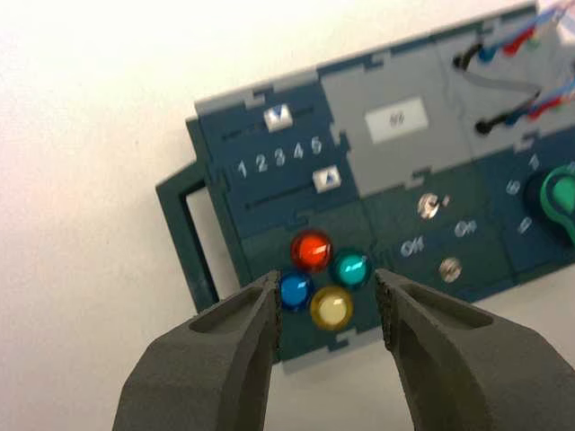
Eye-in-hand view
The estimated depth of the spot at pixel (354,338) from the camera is 11.8 in.
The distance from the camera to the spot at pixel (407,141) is 12.2 in.
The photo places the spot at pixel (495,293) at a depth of 12.1 in.
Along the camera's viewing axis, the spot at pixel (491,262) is 12.1 in out.
